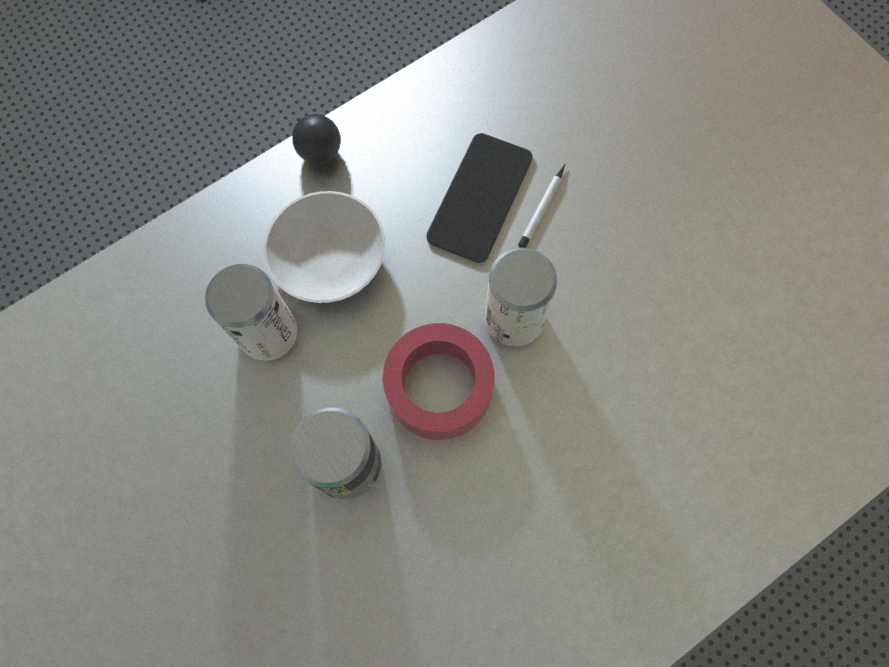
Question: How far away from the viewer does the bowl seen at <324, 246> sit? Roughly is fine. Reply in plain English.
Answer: From the lens, the bowl seen at <324, 246> is about 86 cm away.

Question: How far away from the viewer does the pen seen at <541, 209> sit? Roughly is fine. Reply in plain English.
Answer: From the lens, the pen seen at <541, 209> is about 86 cm away.

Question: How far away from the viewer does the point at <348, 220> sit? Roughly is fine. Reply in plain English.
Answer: From the lens, the point at <348, 220> is about 86 cm away.

